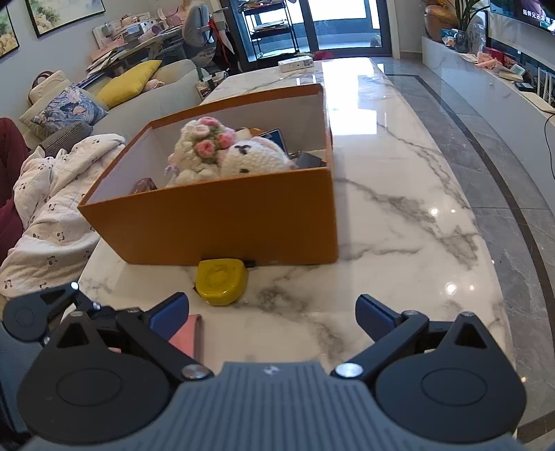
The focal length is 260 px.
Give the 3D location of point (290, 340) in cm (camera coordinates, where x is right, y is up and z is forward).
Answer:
(1.2, -10.2, 21.9)

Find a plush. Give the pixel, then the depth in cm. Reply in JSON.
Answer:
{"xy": [229, 157], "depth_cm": 21.2}

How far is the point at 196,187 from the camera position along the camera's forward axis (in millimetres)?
206

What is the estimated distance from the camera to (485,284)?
0.656 ft

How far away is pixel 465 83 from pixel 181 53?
208.4 centimetres

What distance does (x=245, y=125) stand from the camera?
0.38m

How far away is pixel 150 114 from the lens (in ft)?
3.45

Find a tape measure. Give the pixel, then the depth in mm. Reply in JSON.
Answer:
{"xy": [222, 283], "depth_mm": 252}

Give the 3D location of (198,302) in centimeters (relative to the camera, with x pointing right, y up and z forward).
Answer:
(-8.5, -8.3, 26.6)

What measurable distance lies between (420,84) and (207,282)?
80.64 inches

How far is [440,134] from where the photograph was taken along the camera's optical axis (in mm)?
1059

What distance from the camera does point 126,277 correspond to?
1.031 feet

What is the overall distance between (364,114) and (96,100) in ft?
4.89

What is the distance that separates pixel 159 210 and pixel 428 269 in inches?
10.68

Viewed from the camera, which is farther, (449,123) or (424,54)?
(424,54)

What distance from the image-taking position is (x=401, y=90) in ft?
4.90

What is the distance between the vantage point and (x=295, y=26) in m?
2.16

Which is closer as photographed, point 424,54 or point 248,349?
point 248,349

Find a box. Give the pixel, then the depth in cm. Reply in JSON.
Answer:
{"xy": [222, 222], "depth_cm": 23.4}

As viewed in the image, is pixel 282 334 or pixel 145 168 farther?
pixel 145 168
